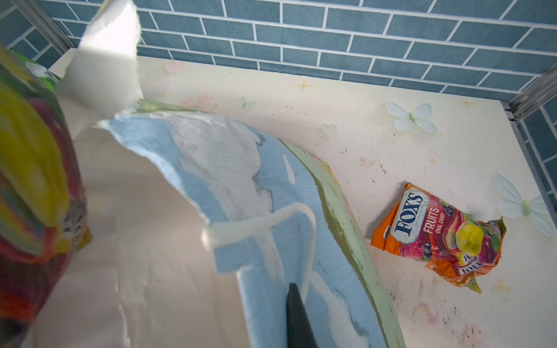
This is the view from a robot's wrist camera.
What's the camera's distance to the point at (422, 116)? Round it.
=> 17 in
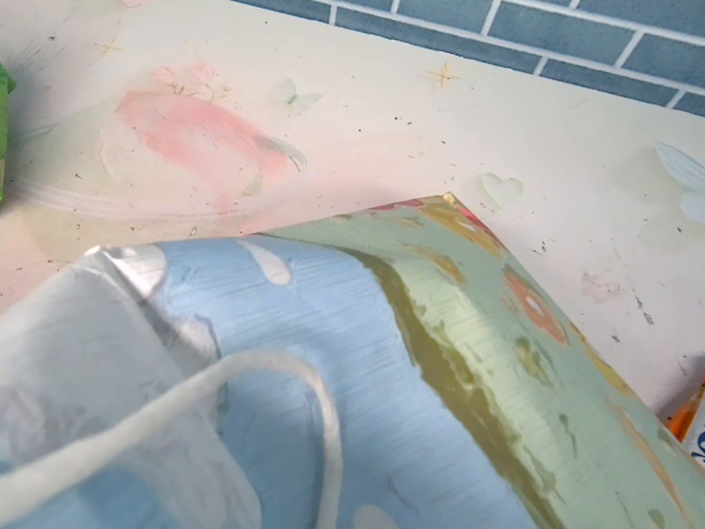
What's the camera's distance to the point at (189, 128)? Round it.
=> 17 in
